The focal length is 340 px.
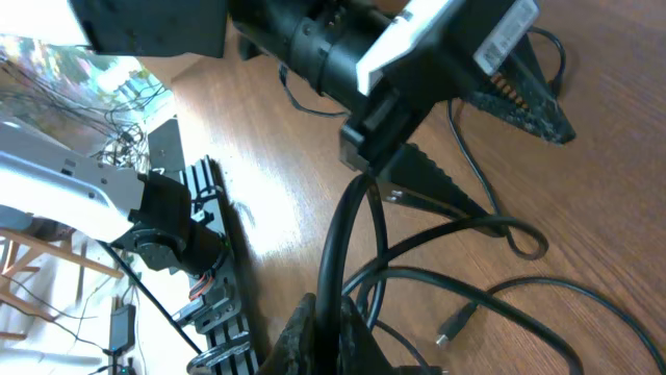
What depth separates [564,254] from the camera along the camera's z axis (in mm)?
326

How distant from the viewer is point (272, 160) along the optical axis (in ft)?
1.80

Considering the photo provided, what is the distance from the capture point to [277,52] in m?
0.20

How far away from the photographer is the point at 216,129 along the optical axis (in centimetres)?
65.1

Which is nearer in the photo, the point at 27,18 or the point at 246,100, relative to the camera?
the point at 27,18

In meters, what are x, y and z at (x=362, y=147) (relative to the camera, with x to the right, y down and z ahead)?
(0.017, -0.020, 0.171)

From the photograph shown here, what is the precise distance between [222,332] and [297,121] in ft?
1.12

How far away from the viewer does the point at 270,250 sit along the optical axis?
46.3cm

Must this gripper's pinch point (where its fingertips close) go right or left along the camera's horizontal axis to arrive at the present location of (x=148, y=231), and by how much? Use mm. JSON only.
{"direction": "left", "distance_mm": 185}

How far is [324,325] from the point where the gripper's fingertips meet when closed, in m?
0.02

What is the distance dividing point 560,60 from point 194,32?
463mm

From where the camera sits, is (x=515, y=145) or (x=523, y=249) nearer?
(x=523, y=249)

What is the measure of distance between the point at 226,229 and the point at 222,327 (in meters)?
0.14

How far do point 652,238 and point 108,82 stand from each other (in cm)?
277.1

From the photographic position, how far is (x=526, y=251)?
34.0 cm

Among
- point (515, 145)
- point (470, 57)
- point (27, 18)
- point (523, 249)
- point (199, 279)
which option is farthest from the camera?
point (199, 279)

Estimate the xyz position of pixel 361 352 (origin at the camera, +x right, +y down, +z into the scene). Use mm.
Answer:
(6, 30, 62)

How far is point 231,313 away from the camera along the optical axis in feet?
1.34

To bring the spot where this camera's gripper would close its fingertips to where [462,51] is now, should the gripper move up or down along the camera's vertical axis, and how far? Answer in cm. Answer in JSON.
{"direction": "up", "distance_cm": 7.9}

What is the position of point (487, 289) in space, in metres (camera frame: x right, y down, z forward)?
(0.158, 0.102, 0.337)

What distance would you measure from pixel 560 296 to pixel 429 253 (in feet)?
0.41

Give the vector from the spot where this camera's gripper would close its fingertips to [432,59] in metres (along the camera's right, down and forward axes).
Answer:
(0.036, -0.079, 0.022)

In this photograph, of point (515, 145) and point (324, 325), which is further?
point (515, 145)

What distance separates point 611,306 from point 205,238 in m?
0.43

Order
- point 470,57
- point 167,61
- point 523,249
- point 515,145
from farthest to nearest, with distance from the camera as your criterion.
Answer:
1. point 167,61
2. point 515,145
3. point 523,249
4. point 470,57

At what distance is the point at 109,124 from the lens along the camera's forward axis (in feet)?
8.03

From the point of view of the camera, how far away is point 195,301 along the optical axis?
1.358 feet
